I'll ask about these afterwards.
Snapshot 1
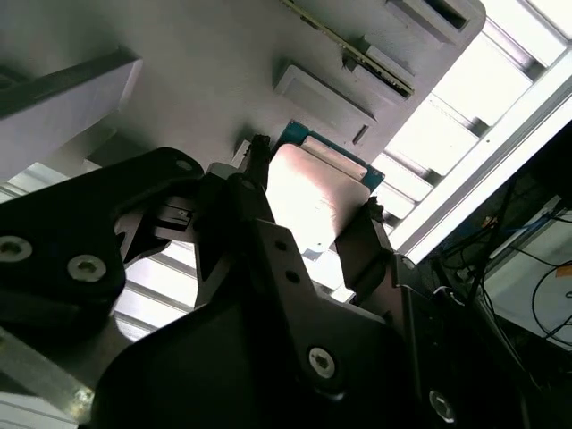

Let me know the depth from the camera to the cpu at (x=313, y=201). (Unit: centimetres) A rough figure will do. It's roughly 14 centimeters from the lens.
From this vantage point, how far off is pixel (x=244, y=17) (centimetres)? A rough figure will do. The depth is 18 centimeters.
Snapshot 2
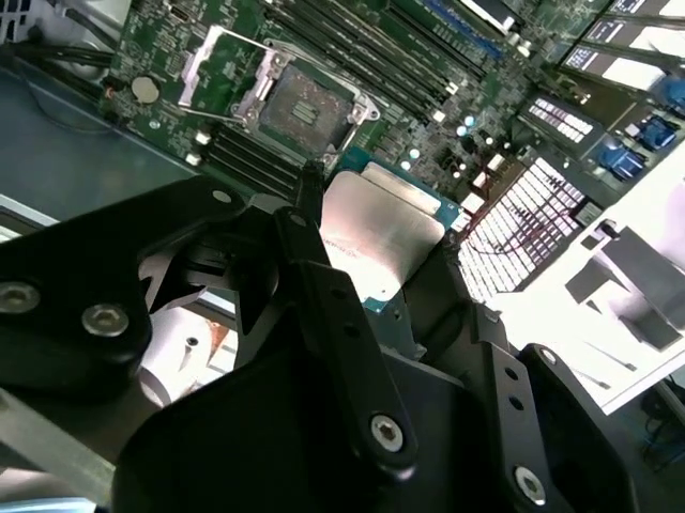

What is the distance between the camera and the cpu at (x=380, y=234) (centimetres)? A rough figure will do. I'd estimate 14 centimeters.
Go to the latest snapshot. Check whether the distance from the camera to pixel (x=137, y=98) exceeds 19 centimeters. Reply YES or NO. YES
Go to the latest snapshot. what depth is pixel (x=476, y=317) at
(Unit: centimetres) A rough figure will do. It's roughly 11 centimeters from the lens.
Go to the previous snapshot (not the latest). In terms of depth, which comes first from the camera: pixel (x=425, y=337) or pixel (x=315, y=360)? It's pixel (x=315, y=360).
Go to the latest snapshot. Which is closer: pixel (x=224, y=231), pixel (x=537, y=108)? pixel (x=224, y=231)
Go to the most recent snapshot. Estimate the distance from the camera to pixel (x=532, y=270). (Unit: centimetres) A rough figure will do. Looks like 25 centimeters.
